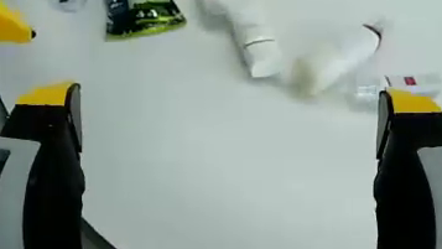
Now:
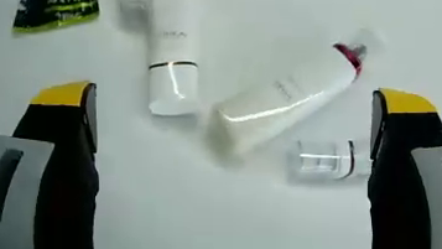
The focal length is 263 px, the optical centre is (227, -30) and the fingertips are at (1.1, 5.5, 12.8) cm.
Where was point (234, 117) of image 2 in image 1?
[312, 60]
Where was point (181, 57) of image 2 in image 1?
[265, 37]
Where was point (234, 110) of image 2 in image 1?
[311, 58]
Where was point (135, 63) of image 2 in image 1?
[226, 50]
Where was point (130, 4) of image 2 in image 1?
[216, 12]
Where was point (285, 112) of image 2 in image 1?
[341, 63]
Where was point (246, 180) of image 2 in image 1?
[320, 109]
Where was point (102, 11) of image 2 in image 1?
[188, 20]
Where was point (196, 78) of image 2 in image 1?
[278, 48]
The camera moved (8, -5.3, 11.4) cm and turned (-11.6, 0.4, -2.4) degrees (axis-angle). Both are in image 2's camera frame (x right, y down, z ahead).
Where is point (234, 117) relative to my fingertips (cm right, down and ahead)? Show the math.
Same point in image 1: (312, 60)
Lens distortion: large, but it has little effect on this depth
Corrected for the turn = (312, 60) rotated by (11.6, -0.4, 2.4) degrees = (303, 7)
Parallax in y = 7 - 117 = -110 px
Pixels from centre = 7 - (-30) = 37 px
Depth = (focal length × move down - pixels from centre × move ahead) / parallax = (263 × (-5.3) - 37 × 11.4) / (-110) = (-1393.9 - 421.8) / (-110) = -1815.7 / (-110) = 16.5 cm
Right of the camera ≈ 0.5 cm
Down from the camera ≈ 10.4 cm
Offset = (right, down, depth) - fingertips = (0.5, 10.4, 16.5) - (1.1, 5.5, 12.8) = (-0.6, 4.9, 3.7) cm
Is that point where the fingertips would close? no
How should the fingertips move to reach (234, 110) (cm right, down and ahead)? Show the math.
Same point in image 1: (311, 58)
Lens distortion: large, but it has little effect on this depth
Corrected for the turn = (311, 58) rotated by (11.6, -0.4, 2.4) degrees = (303, 5)
Parallax in y = 5 - 110 = -105 px
Pixels from centre = 5 - (-30) = 35 px
Depth = (focal length × move down - pixels from centre × move ahead) / parallax = (263 × (-5.3) - 35 × 11.4) / (-105) = (-1393.9 - 399) / (-105) = -1792.9 / (-105) = 17.1 cm
Right of the camera ≈ 0.5 cm
Down from the camera ≈ 10.2 cm
Offset = (right, down, depth) - fingertips = (0.5, 10.2, 17.1) - (1.1, 5.5, 12.8) = (-0.6, 4.7, 4.3) cm
Is that point where the fingertips would close? no
